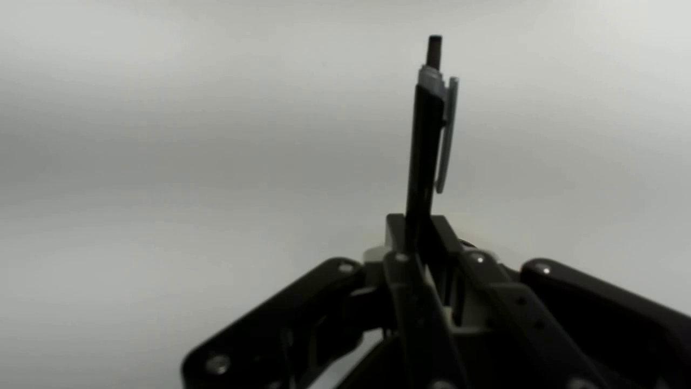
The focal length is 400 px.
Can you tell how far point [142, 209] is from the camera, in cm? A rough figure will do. around 40 cm
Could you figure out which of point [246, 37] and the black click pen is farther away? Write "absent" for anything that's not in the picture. point [246, 37]
